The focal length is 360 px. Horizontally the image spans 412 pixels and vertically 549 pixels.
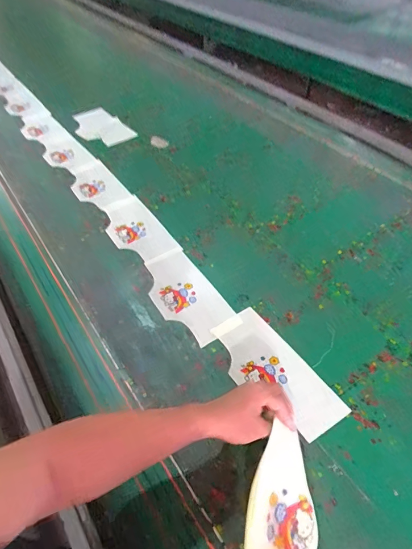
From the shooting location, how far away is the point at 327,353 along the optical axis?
72.2 centimetres

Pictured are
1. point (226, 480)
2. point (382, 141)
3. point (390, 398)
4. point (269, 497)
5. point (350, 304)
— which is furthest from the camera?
point (382, 141)

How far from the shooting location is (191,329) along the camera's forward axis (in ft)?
2.530

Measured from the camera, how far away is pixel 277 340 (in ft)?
2.452

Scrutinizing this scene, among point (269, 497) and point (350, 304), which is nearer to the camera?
point (269, 497)

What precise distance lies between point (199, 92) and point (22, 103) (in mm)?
718

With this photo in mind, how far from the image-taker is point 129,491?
574 mm

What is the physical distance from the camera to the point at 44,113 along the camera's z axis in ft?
4.772

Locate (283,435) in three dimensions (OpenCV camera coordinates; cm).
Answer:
(11.9, 24.8, 55.3)

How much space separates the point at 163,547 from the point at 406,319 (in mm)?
629

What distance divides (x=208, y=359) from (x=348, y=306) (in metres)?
0.328

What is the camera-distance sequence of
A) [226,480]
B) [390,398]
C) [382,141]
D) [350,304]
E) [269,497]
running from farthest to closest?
[382,141] → [350,304] → [390,398] → [226,480] → [269,497]

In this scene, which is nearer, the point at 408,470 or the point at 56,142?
the point at 408,470

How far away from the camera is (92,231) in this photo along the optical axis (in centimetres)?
100.2

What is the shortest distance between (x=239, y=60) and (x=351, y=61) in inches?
27.77

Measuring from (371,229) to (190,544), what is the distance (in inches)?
32.59

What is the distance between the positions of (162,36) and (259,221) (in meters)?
1.912

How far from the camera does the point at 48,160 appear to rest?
1255 mm

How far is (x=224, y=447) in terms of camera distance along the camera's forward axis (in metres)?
0.593

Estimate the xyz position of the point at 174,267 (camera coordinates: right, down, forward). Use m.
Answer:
(-0.076, -0.016, 0.885)

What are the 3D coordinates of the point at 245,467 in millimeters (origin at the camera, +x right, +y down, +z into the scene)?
(63, 309, 572)

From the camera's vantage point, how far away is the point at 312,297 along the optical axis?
0.809 meters

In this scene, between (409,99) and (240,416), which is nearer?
(240,416)
